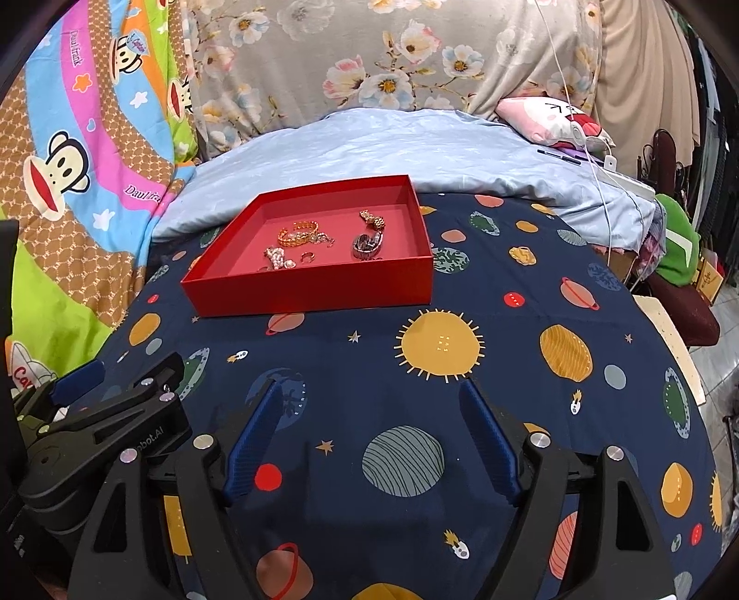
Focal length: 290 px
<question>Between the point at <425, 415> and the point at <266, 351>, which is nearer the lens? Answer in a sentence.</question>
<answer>In this photo, of the point at <266, 351> and the point at <425, 415>, the one closer to the camera is the point at <425, 415>.</answer>
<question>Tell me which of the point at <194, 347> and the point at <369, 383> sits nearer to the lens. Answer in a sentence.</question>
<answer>When the point at <194, 347> and the point at <369, 383> are compared by distance to the camera, the closer is the point at <369, 383>.</answer>
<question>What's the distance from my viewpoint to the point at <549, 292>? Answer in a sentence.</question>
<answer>In camera coordinates, the point at <549, 292> has a depth of 249 millimetres.</answer>
